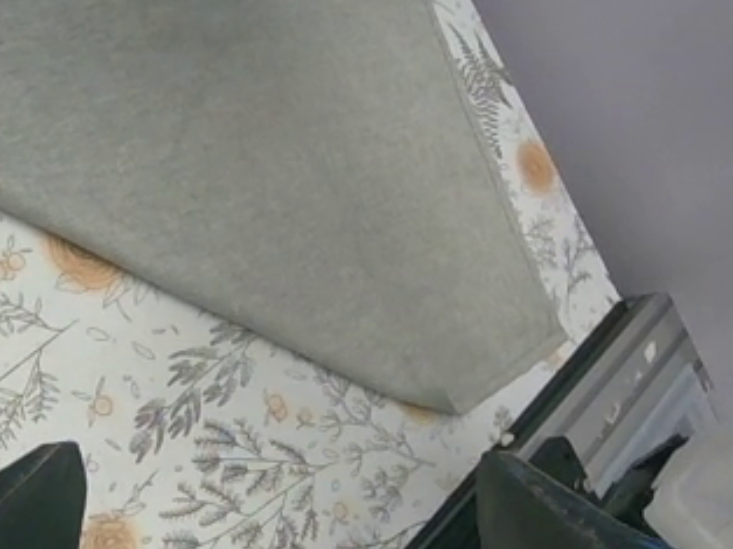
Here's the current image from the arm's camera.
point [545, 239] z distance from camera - 26.5 in
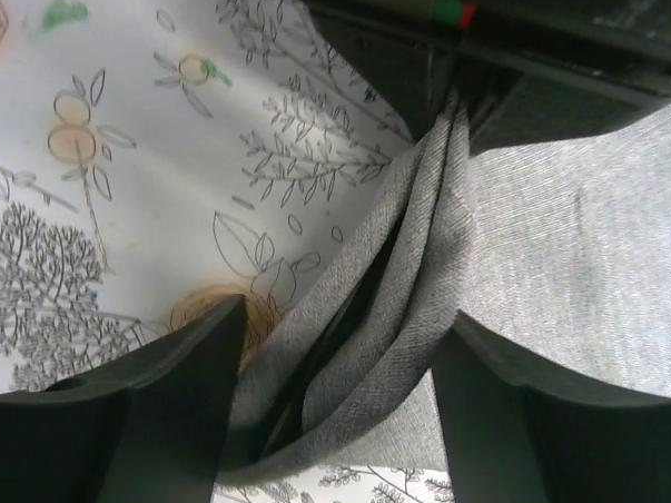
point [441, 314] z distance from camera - 4.6 in
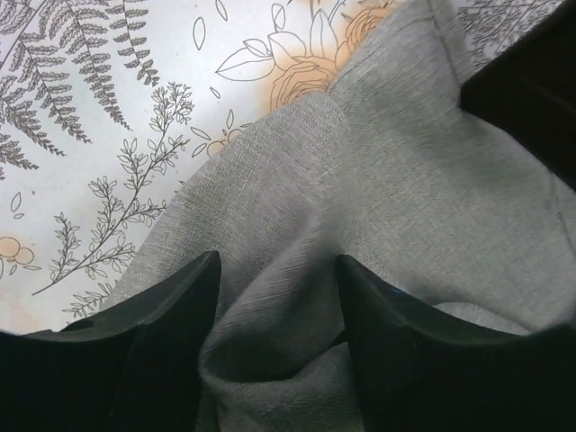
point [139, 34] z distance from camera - 5.7 in
